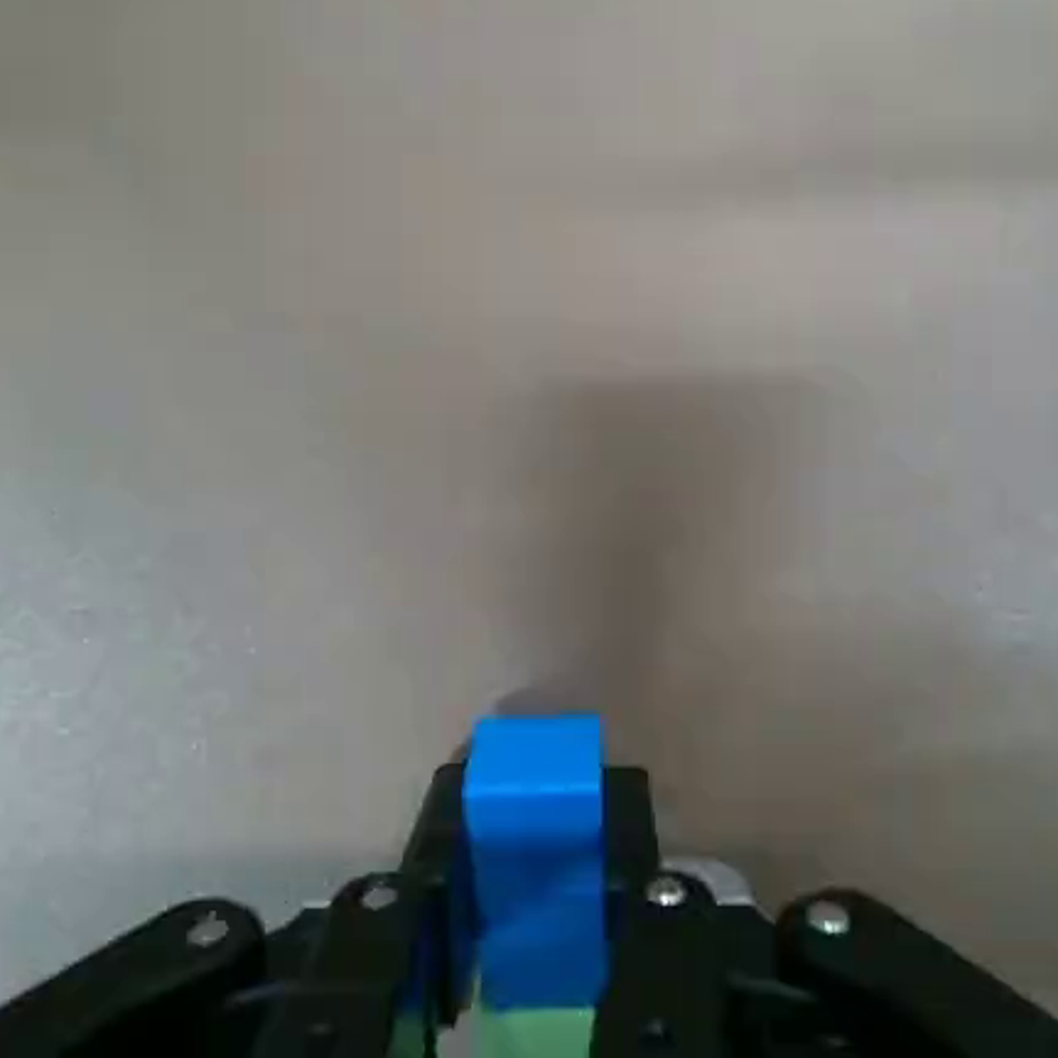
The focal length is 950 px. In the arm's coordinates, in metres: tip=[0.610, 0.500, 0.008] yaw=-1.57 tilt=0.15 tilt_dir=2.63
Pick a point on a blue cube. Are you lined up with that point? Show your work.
Blue cube: pixel (538, 848)
Spot straight below the gripper: (550, 805)
Error right in the picture ≈ 0.002 m
Error up in the picture ≈ 0.011 m (measured parallel to the ground, though from here the point appears below the landing spot)
Picture right, in the arm's axes = (cos(yaw), sin(yaw)) = (cos(-1.57), sin(-1.57)) = (0.001, -1.000)
Picture up, in the arm's axes = (-sin(yaw), cos(yaw)) = (1.000, 0.001)
Move = error right × picture right + error up × picture up = 0.002 × (0.001, -1.000) + 0.011 × (1.000, 0.001) = (0.011, -0.002) m
Goal = tip + move = (0.610, 0.500) + (0.011, -0.002) = (0.621, 0.498) m
Length of the move = √(0.011² + (-0.002)²) = 0.011 m
Lined up (within 0.02 m)? 0.011 < 0.02, so yes
